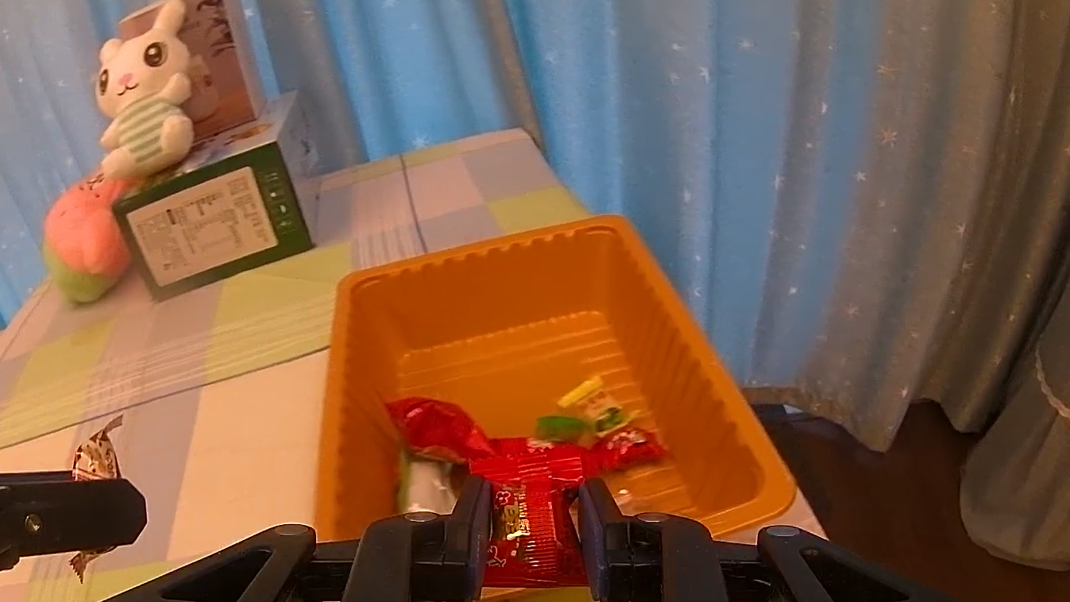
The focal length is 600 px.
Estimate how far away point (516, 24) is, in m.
0.756
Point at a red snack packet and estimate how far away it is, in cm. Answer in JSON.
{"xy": [436, 429], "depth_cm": 32.9}
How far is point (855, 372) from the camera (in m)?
1.154
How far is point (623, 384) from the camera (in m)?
0.399
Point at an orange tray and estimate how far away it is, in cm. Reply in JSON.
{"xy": [493, 328], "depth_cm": 45.5}
